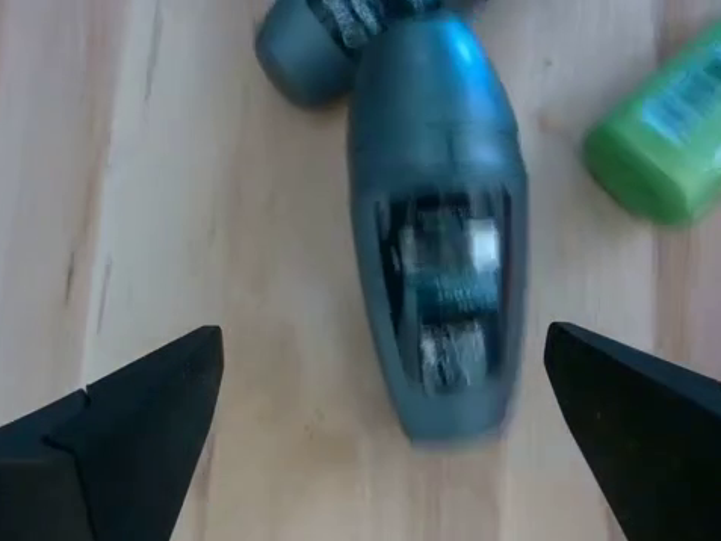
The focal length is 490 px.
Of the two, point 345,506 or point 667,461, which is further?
point 345,506

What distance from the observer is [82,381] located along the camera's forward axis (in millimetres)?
153

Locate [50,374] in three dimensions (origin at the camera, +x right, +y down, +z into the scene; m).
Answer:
(-0.098, 0.033, 0.154)

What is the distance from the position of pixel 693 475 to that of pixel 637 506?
15mm

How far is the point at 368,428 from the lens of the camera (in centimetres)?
14.9

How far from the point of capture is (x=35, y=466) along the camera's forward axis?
52 mm

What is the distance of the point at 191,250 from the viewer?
156mm

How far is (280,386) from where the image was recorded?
0.15 m

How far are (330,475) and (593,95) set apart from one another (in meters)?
0.14

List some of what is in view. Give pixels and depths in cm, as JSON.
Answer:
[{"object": "dark grey tube", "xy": [436, 257], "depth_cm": 11.7}]

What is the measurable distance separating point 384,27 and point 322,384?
105mm

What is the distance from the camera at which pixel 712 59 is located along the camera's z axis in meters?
0.13

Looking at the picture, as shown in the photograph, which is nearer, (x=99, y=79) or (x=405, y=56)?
(x=405, y=56)

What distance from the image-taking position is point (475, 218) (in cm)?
11.7

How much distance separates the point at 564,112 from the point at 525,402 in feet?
0.30

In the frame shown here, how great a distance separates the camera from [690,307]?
0.489 feet

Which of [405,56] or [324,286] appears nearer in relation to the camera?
[405,56]

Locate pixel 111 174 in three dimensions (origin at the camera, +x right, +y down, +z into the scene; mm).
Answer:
(-82, -32, 160)
